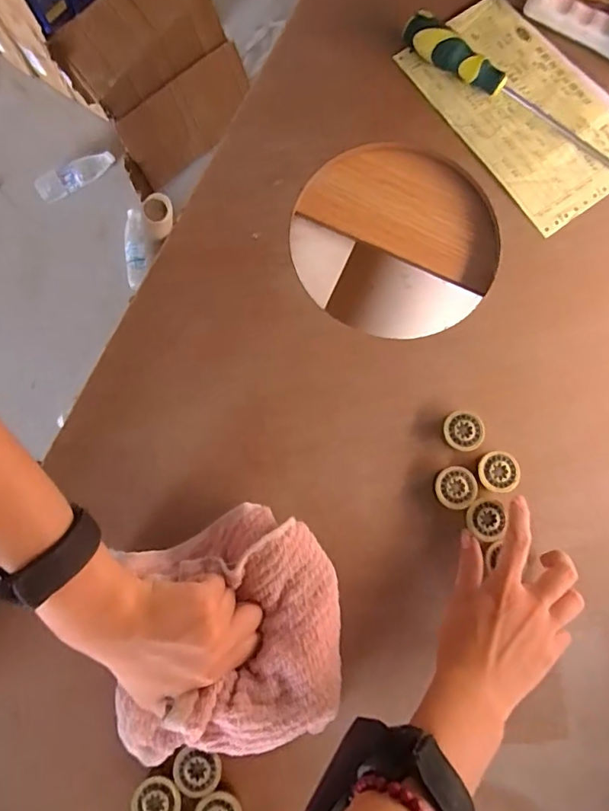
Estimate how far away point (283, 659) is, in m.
0.341
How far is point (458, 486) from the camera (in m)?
0.414
